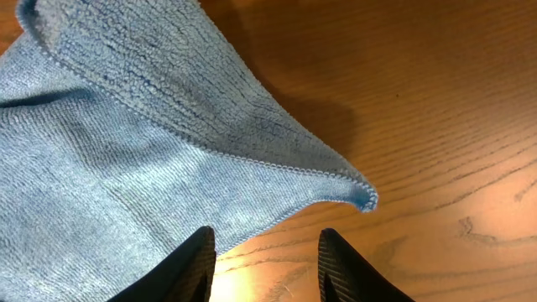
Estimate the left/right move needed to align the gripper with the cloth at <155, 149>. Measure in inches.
2.6 in left
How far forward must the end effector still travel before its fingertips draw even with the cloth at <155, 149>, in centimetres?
7.5 cm
